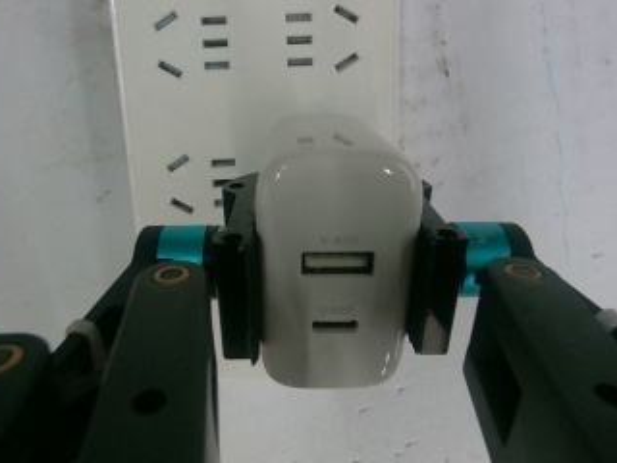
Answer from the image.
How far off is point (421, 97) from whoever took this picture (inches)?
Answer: approximately 6.3 in
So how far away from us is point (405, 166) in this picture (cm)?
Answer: approximately 7.0 cm
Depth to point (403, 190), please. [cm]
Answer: approximately 7.0 cm
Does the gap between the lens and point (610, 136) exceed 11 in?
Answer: nope
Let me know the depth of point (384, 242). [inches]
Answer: approximately 2.8 in
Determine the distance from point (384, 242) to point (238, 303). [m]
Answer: approximately 0.027 m
